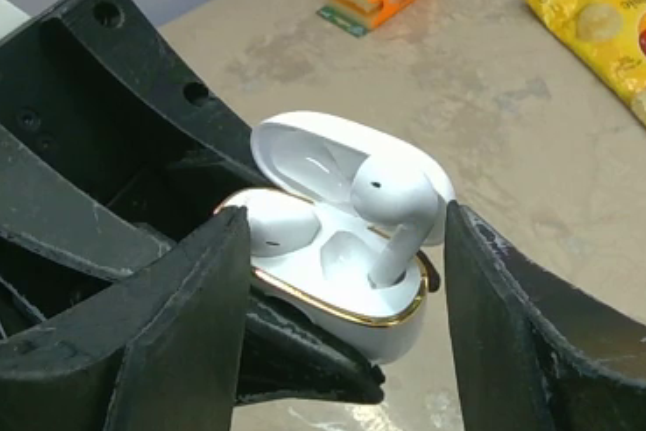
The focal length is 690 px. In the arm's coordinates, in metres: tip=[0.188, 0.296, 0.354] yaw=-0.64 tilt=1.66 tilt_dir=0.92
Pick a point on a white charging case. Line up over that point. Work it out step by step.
White charging case: at (310, 153)
Spot straight below the gripper: (348, 244)
Gap right in the image ~ -0.008 m
Gap up in the image ~ 0.018 m
Image right, in the arm's axes = (cos(yaw), sin(yaw)) = (cos(-0.64), sin(-0.64)) = (0.802, -0.597)
Image up, in the arm's axes = (-sin(yaw), cos(yaw)) = (0.597, 0.802)
Move = gap right * image right + gap up * image up = -0.008 * (0.802, -0.597) + 0.018 * (0.597, 0.802) = (0.004, 0.019) m
New position = tip + move = (0.188, 0.296) + (0.004, 0.019) = (0.192, 0.315) m
Length of the move = sqrt(0.004**2 + 0.019**2) = 0.019 m
Already lined up (within 0.02 m)? 0.019 < 0.02, so yes
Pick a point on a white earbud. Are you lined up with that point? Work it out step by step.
White earbud: at (396, 197)
Spot straight below the gripper: (348, 244)
Gap right in the image ~ 0.012 m
Gap up in the image ~ 0.001 m
Image right, in the arm's axes = (cos(yaw), sin(yaw)) = (cos(-0.64), sin(-0.64)) = (0.802, -0.597)
Image up, in the arm's axes = (-sin(yaw), cos(yaw)) = (0.597, 0.802)
Move = gap right * image right + gap up * image up = 0.012 * (0.802, -0.597) + 0.001 * (0.597, 0.802) = (0.010, -0.006) m
New position = tip + move = (0.188, 0.296) + (0.010, -0.006) = (0.198, 0.290) m
Length of the move = sqrt(0.010**2 + (-0.006)**2) = 0.012 m
Lined up (within 0.02 m)? 0.012 < 0.02, so yes
